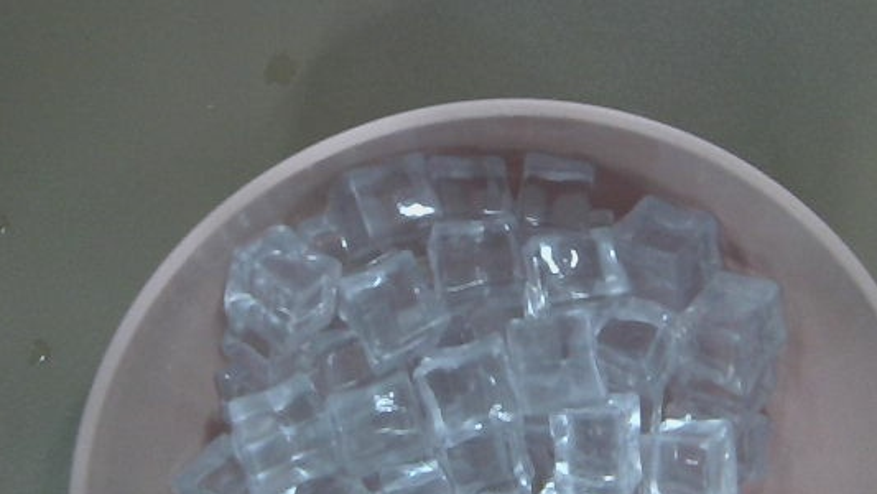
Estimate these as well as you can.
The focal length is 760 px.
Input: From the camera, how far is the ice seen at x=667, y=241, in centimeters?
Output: 20.6 cm.
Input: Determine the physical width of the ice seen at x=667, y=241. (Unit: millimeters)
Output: 27 mm.
